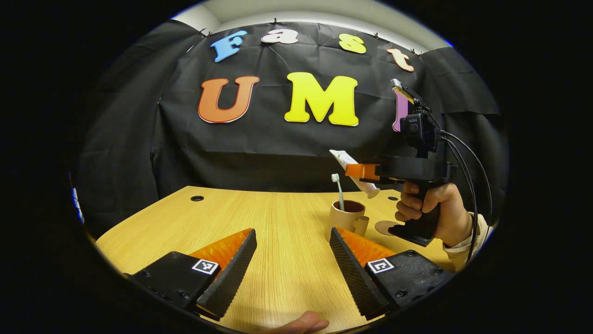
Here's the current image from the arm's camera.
Can you tell if the tabletop located at (278, 223) is more than 30 in away from the camera? No.
What's the depth to the coaster located at (385, 227) in inches? Number only. 12.4
What's the depth to point (208, 173) in inches? Number only. 23.3
I'm trying to tell which is farther from the camera, point (175, 160) or the toothbrush located at (341, 201). point (175, 160)
Distance of point (393, 188) from the lens in inches? Number only. 27.9
Find the distance between point (332, 216) and the camera. Measure in inches. Number only. 10.7
